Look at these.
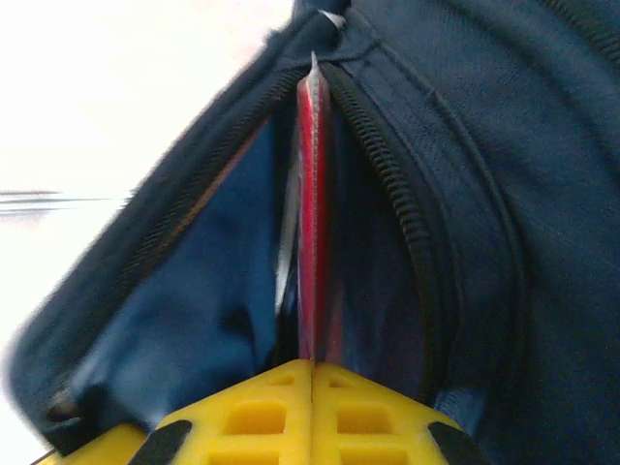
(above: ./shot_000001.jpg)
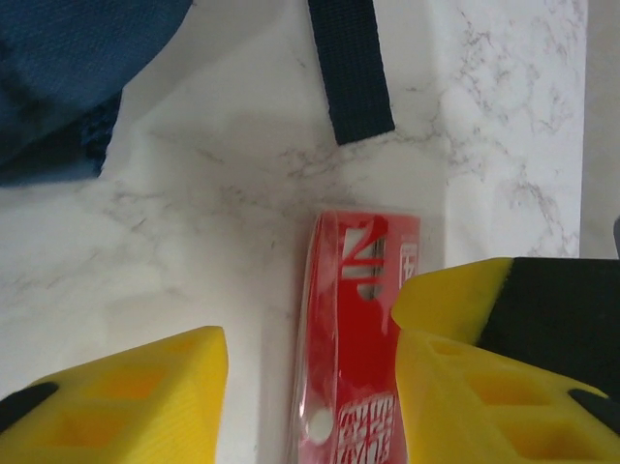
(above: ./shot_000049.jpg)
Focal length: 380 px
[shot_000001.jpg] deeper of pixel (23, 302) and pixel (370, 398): Pixel (23, 302)
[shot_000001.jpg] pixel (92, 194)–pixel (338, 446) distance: 84.6 centimeters
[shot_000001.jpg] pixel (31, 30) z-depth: 40.4 centimeters
